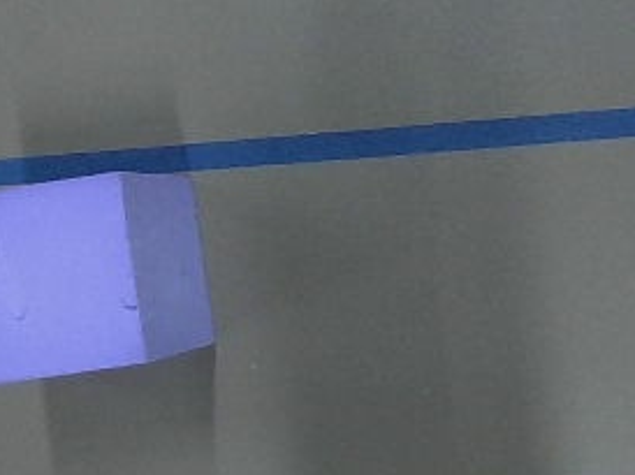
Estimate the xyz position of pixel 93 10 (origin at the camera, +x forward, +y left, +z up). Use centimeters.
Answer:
(41.5, 8.4, 8.7)

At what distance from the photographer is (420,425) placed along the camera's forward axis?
0.38 m

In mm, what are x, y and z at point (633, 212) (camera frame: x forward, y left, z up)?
(364, -110, 9)

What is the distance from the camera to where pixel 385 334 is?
0.39 m

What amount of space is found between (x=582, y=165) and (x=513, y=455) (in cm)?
10.5

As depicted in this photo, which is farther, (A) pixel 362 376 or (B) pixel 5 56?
(B) pixel 5 56

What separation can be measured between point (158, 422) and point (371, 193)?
0.12 meters

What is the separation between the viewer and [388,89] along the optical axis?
1.268ft

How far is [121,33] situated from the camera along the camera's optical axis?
412mm

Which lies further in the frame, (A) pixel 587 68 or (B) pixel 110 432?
(B) pixel 110 432

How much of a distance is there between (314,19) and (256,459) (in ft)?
0.53

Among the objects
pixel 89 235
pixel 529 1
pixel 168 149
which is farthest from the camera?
pixel 168 149

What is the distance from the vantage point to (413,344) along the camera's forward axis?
15.09 inches

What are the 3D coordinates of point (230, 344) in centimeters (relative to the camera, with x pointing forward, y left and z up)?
(40.0, 3.1, -3.9)

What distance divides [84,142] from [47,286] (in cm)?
8.1

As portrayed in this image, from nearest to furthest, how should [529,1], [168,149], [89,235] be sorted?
[89,235], [529,1], [168,149]

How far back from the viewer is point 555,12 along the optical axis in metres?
0.37

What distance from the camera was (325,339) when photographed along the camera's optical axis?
0.39m

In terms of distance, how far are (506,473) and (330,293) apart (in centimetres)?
9.0

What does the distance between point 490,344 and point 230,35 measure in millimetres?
149

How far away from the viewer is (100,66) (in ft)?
1.36

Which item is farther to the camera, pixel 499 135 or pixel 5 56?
pixel 5 56

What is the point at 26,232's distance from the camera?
355mm
